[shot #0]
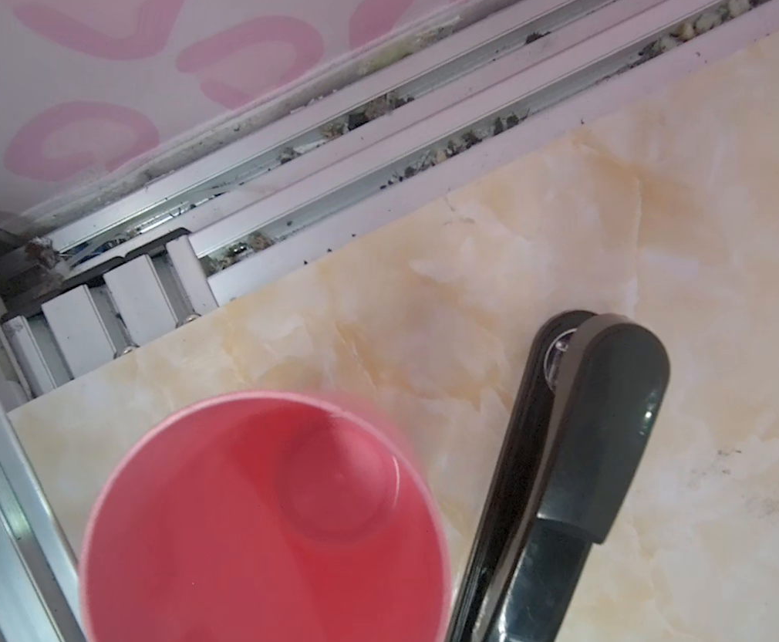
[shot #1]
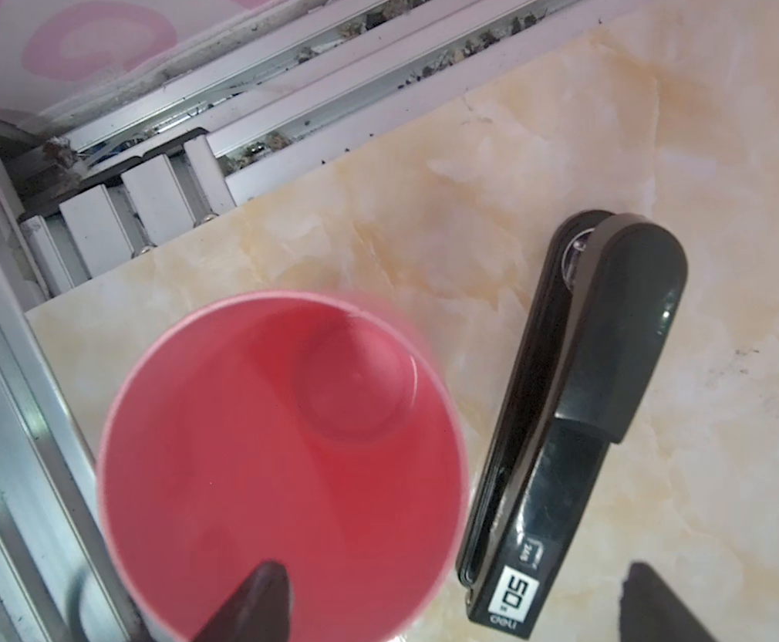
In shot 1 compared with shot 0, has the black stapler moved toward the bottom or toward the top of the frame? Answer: Toward the top
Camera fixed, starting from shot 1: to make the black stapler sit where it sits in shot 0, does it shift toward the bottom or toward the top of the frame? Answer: Toward the bottom
